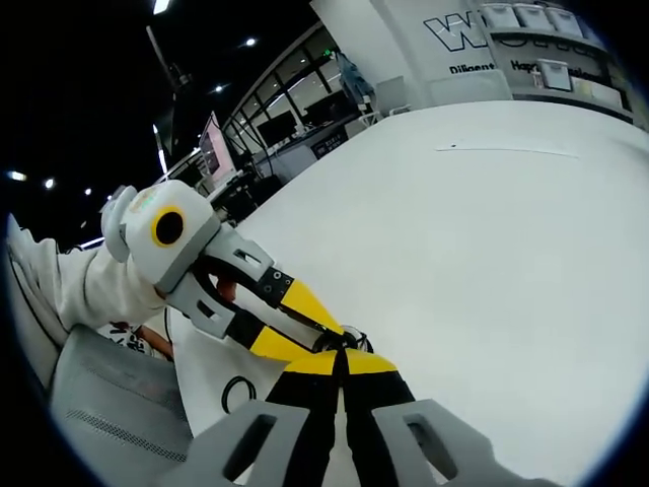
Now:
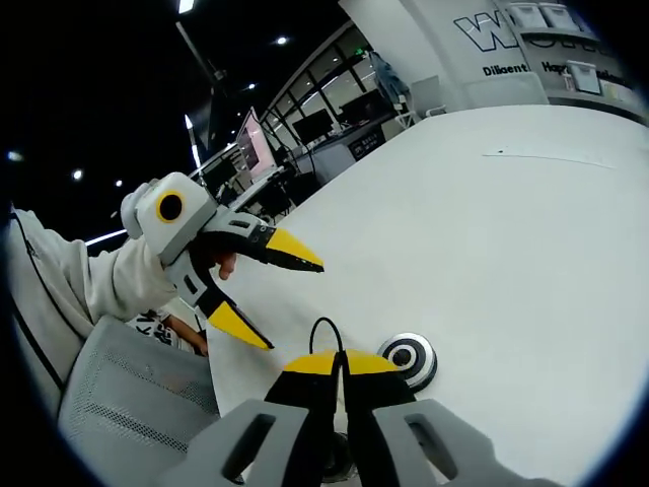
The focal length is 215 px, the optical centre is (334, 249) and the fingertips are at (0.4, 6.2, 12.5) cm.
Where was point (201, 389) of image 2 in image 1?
[172, 394]
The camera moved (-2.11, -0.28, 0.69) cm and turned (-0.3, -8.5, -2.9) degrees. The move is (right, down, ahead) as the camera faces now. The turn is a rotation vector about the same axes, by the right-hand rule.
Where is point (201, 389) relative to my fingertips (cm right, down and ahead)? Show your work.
Same point in image 1: (172, 394)
Lens distortion: too large to triangulate
Estimated depth: about 19.9 cm
Right of the camera: about -17.7 cm
Down from the camera: about 18.6 cm
From the fingertips = (right, down, depth) - fingertips = (-17.7, 18.6, 19.9) - (0.4, 6.2, 12.5) = (-18.1, 12.4, 7.4) cm
Between the fingers? no
